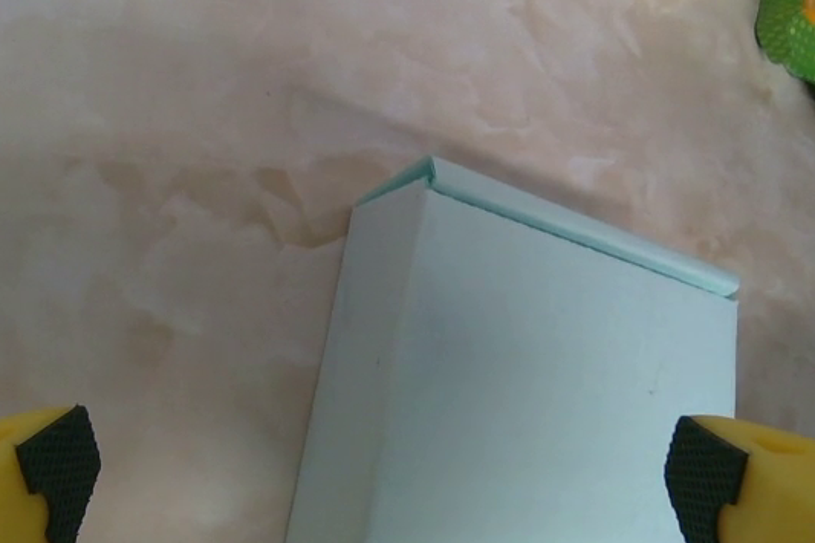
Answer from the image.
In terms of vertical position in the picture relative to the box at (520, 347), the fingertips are further down.
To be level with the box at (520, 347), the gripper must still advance 3.5 centimeters.
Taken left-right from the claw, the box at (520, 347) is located 3.0 centimeters right.
